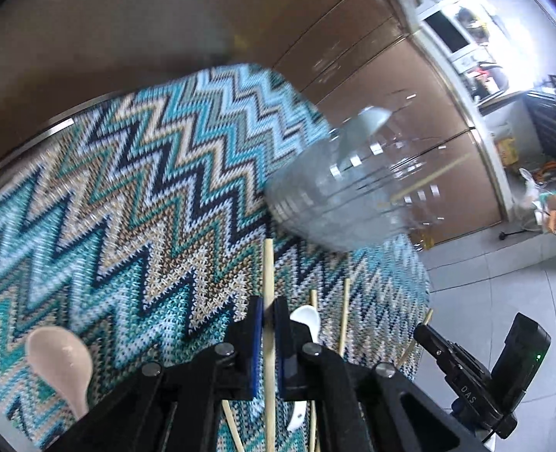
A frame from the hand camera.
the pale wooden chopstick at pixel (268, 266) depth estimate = 130 mm.
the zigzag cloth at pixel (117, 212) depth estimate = 154 mm.
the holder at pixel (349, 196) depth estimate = 184 mm.
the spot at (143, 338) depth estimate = 137 mm.
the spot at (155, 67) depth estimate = 224 mm.
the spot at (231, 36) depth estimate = 262 mm.
